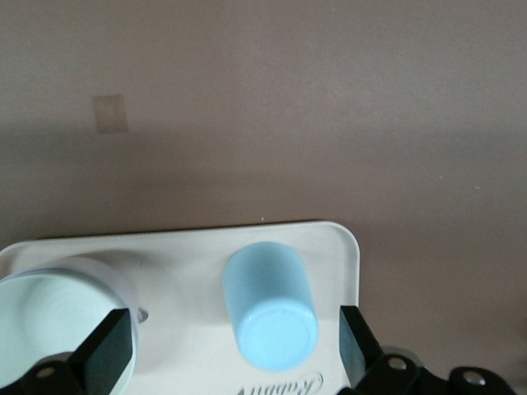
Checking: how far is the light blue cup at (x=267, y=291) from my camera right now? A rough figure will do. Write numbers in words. nine inches
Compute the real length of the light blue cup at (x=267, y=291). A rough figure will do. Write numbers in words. four inches
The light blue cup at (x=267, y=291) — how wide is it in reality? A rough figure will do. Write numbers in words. two inches
